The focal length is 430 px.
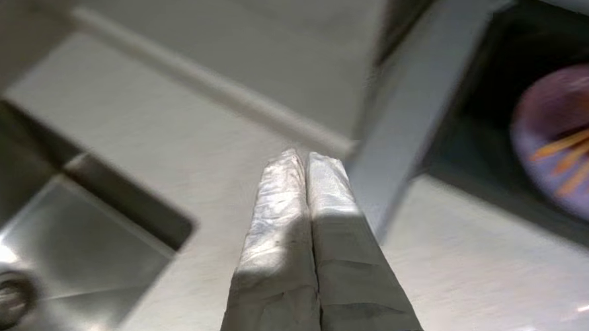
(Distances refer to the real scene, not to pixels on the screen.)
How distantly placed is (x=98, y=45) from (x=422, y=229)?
520 millimetres

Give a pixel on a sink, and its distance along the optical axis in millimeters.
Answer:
(36, 267), 679 millimeters

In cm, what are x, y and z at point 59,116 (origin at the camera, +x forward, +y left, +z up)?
(57.1, 32.5, 6.8)

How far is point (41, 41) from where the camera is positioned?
0.635 metres

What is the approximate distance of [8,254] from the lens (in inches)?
27.19

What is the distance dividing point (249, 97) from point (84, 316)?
1.453 ft

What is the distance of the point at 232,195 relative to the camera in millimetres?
508

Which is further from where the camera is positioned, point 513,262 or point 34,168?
point 34,168

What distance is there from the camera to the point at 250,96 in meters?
0.532

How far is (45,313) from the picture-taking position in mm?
647

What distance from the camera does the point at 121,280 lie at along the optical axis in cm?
66.9

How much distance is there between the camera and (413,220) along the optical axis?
49.4 cm

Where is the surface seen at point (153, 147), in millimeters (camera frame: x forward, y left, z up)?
(543, 183, 24)

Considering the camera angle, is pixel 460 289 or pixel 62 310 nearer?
pixel 460 289

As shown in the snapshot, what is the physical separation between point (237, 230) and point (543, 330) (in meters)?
0.339

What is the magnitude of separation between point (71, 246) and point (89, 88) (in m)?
0.284

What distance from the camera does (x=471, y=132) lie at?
46.7 cm
